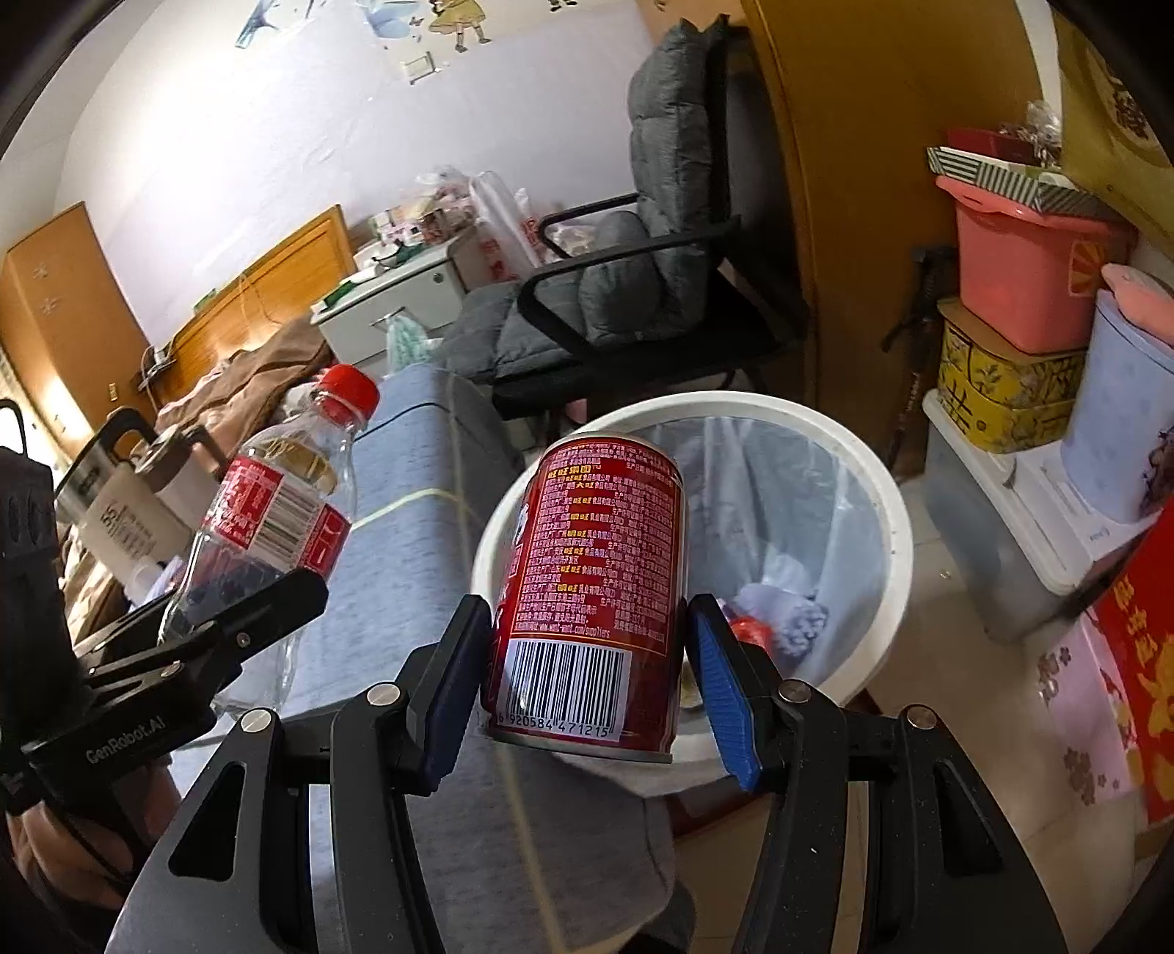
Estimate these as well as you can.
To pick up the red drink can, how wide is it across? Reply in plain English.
0.047m or so.

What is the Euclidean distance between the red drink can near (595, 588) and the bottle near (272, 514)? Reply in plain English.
They're about 0.119m apart.

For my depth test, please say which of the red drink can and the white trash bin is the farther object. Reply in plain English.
The white trash bin is the farther one.

